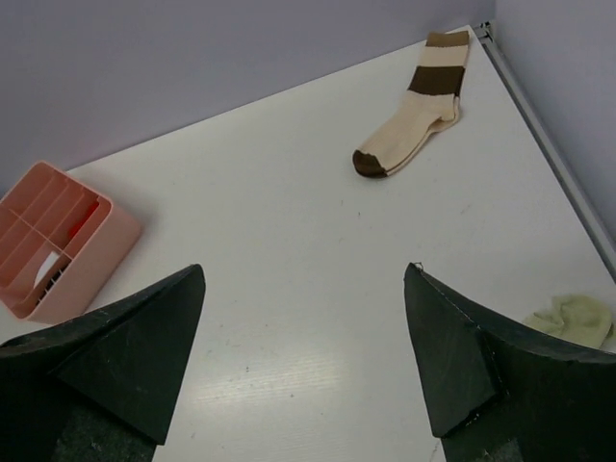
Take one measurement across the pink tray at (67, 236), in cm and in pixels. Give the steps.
Actual size: about 23.5 cm
Edges: (6, 305), (91, 189)
Apparent size = sqrt((91 - 6)^2 + (305 - 189)^2) = 144 px
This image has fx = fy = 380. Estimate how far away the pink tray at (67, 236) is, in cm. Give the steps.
Depth = focal length * actual size / apparent size = 380 * 23.5 / 144 = 62.0 cm
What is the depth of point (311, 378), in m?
0.486
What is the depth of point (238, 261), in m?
0.603
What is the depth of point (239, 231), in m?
0.628
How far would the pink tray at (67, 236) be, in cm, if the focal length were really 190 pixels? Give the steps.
Depth = focal length * actual size / apparent size = 190 * 23.5 / 144 = 31.0 cm
